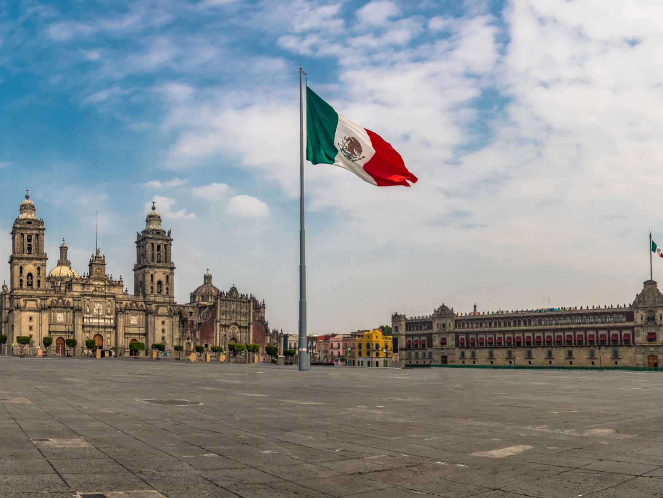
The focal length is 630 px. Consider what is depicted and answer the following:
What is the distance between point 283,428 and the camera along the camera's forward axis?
10.7m

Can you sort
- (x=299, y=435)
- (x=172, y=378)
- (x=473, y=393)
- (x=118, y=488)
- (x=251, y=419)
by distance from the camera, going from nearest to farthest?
(x=118, y=488)
(x=299, y=435)
(x=251, y=419)
(x=473, y=393)
(x=172, y=378)

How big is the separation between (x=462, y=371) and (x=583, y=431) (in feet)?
124

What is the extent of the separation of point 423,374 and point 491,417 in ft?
75.4

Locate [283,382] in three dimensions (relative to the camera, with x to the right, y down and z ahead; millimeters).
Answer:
(-1770, 4874, 23112)

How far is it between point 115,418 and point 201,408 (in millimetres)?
2460

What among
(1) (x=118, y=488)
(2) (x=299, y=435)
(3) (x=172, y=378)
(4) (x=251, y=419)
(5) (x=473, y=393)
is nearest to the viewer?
(1) (x=118, y=488)

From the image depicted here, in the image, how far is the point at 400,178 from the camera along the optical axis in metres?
25.8

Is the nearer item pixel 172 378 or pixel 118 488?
pixel 118 488

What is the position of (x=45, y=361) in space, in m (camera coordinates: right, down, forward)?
(-24.23, 9.50, 53.70)

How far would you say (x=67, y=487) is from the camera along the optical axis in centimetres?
619

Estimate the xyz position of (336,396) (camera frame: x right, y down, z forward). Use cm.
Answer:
(15, 410, 1758)

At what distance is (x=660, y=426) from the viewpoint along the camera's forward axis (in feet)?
37.7

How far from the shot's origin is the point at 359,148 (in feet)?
85.5

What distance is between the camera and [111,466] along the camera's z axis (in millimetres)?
7231

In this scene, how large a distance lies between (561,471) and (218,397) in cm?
1051

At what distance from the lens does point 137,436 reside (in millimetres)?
9402

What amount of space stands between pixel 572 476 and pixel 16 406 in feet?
35.2

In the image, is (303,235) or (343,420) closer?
(343,420)

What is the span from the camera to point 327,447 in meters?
8.97

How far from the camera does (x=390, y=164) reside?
2602 centimetres

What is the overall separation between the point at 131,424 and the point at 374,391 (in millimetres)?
10385

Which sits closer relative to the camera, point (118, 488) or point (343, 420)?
point (118, 488)
